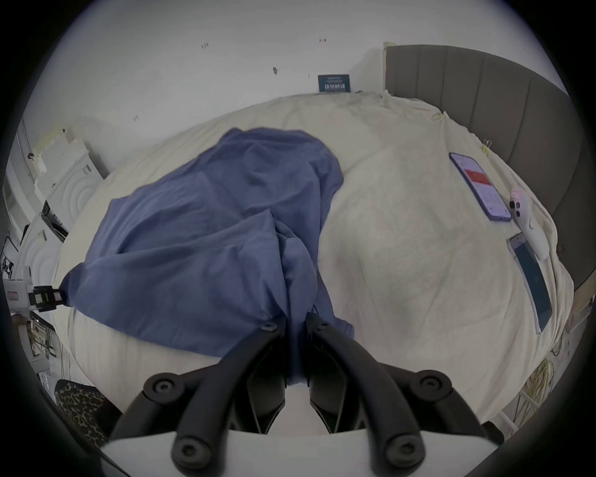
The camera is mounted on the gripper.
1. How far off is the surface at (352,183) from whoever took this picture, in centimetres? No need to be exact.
Approximately 22 cm.
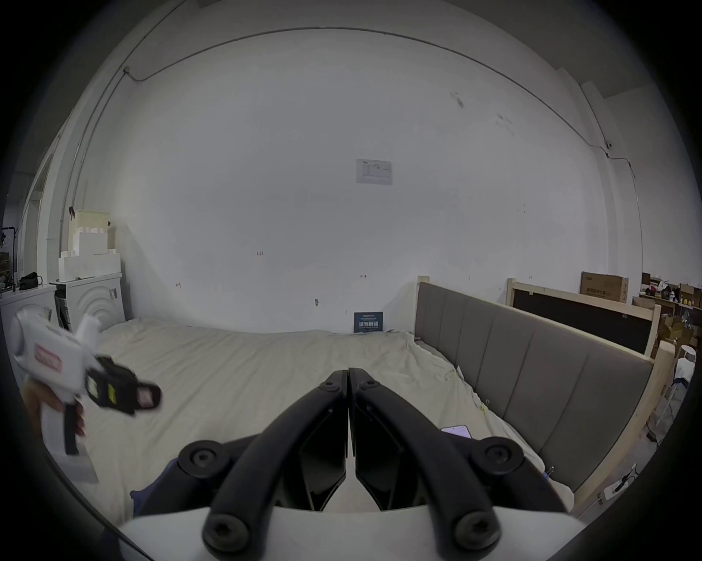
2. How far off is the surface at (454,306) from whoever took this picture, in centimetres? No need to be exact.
Approximately 74 cm.
